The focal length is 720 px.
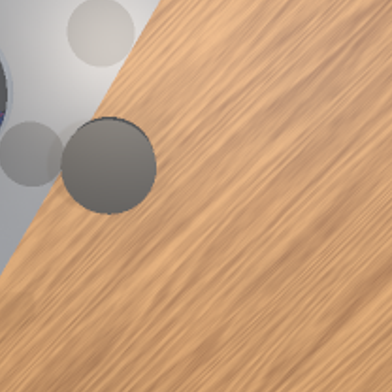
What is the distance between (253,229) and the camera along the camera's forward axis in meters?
0.31

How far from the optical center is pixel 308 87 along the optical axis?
0.30m

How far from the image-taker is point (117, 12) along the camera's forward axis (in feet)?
0.94

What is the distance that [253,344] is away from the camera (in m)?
0.32

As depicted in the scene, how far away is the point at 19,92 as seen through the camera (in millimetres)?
288

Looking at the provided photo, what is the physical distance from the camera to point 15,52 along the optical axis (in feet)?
0.94

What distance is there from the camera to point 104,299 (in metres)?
0.31
